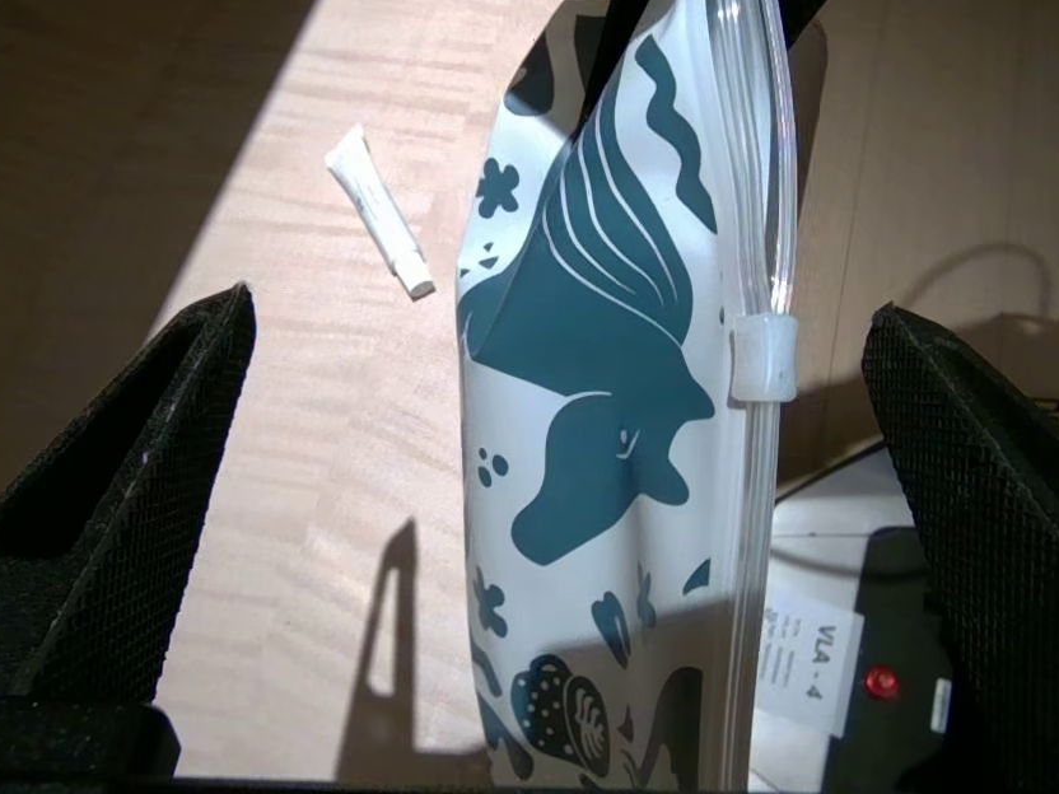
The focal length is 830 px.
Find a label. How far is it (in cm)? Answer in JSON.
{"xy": [817, 654], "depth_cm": 70.7}
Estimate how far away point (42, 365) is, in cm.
30.0
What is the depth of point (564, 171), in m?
0.139
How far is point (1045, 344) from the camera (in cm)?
105.4
